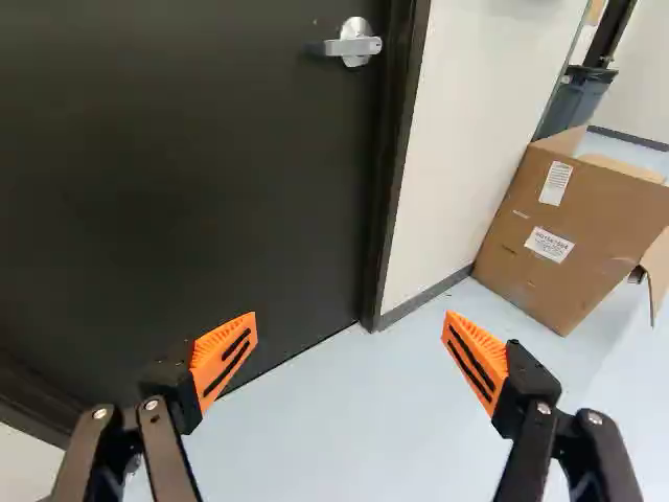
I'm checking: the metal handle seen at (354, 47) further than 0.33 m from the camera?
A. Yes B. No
A
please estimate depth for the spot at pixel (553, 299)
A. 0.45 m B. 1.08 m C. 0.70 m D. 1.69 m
B
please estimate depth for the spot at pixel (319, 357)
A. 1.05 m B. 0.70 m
A
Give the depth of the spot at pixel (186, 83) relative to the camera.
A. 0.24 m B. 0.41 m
B
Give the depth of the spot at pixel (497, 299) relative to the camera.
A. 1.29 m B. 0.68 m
A
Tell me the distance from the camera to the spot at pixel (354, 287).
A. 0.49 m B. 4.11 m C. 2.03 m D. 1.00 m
D
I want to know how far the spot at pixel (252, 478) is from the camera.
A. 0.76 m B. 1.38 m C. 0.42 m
A
